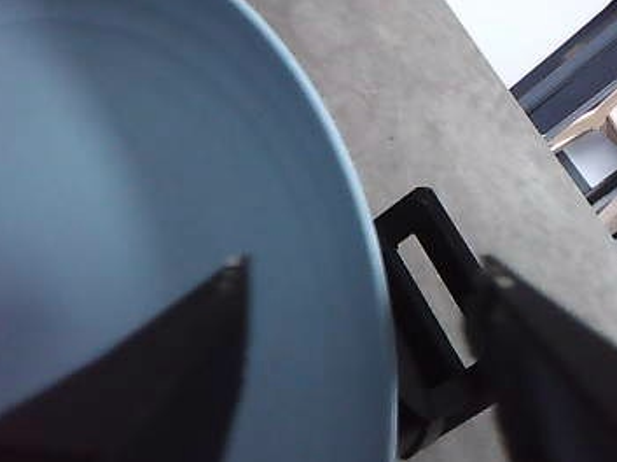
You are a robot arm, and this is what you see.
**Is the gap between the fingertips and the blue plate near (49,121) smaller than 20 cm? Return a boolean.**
true

